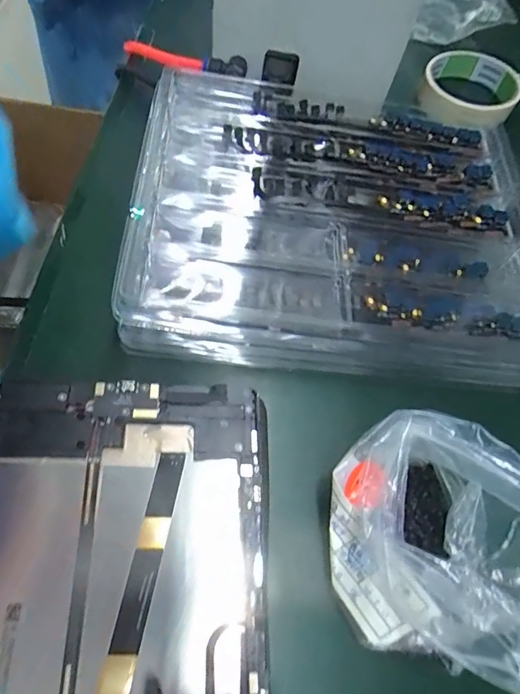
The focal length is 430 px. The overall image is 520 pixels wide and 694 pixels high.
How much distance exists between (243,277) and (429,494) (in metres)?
0.172

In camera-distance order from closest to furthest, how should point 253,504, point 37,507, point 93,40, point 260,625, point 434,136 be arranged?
point 260,625 < point 253,504 < point 37,507 < point 434,136 < point 93,40

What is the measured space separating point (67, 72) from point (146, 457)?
848 mm

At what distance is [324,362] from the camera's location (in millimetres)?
283

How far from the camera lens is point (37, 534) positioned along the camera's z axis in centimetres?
30.1

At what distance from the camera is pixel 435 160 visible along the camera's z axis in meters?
0.358

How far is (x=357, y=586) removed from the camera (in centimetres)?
21.7

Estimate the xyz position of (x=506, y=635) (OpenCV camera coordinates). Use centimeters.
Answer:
(10.6, 12.6, 19.0)

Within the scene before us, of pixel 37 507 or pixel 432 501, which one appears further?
pixel 37 507

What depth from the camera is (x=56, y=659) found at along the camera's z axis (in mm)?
270

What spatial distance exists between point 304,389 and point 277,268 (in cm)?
8.1

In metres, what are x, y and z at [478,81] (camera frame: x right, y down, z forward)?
(0.213, -0.260, 0.483)

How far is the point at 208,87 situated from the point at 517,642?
0.395 meters

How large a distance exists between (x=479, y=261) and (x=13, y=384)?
31.3 cm

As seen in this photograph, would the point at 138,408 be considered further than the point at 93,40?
No

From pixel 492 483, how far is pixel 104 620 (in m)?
0.197

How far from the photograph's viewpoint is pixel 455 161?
14.15 inches

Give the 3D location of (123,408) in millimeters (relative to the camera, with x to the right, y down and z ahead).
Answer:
(-78, 35, 234)

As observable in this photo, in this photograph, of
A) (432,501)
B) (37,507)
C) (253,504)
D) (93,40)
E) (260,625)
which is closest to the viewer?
(260,625)

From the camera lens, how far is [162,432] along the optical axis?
23.3cm

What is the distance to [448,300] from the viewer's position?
0.298m

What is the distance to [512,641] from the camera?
0.618 ft
